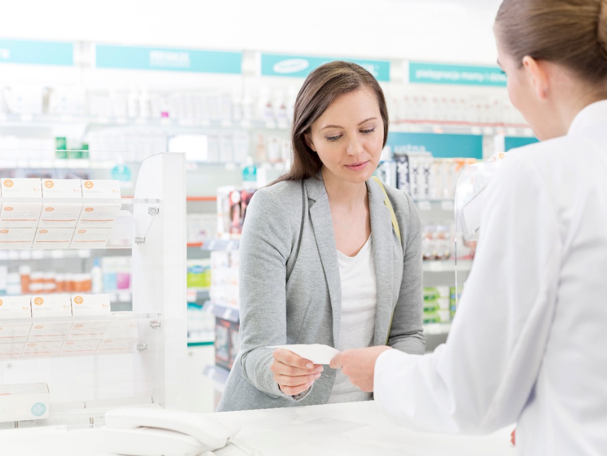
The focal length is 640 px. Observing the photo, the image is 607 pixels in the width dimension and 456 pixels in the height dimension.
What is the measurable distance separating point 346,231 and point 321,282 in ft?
0.76

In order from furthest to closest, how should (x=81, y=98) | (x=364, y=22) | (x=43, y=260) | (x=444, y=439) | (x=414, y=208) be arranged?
1. (x=364, y=22)
2. (x=81, y=98)
3. (x=414, y=208)
4. (x=43, y=260)
5. (x=444, y=439)

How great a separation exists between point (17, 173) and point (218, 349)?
9.79 ft

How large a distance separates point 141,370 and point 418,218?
1.05 m

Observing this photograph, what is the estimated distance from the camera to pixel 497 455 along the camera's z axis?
1.43 metres

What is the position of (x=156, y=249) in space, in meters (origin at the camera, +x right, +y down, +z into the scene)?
(-0.41, 0.06, 1.80)

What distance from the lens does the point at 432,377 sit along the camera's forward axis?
3.16ft

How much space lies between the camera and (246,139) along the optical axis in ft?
19.7

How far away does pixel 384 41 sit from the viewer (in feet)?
22.0

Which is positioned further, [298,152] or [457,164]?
[457,164]

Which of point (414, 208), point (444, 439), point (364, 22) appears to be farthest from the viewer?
point (364, 22)

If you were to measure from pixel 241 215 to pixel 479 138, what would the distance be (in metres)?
3.80

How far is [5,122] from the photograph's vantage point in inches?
213

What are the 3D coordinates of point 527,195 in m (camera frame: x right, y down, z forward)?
(0.30, -0.04, 0.86)

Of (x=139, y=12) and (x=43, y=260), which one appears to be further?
(x=139, y=12)

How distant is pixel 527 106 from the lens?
102 cm

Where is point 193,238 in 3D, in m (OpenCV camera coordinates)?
(-0.99, 0.10, 5.77)

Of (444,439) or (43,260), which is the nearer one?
(444,439)

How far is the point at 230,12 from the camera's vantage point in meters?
6.17

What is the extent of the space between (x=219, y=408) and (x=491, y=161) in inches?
43.5

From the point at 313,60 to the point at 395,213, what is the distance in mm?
4508

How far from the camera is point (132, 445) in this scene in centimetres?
138

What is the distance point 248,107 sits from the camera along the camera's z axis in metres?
5.90
